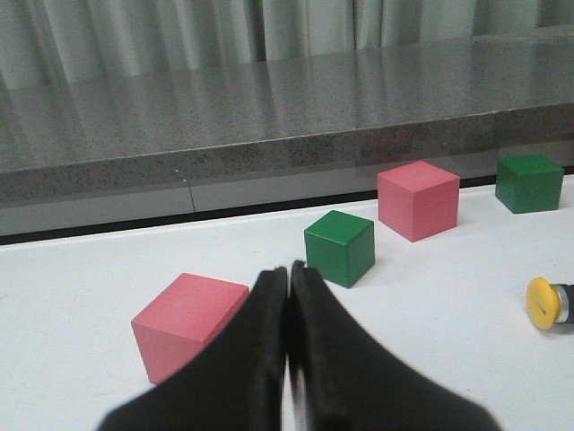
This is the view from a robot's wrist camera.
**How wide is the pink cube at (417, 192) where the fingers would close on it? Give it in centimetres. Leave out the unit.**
8.2

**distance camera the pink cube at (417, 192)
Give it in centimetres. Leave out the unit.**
44.0

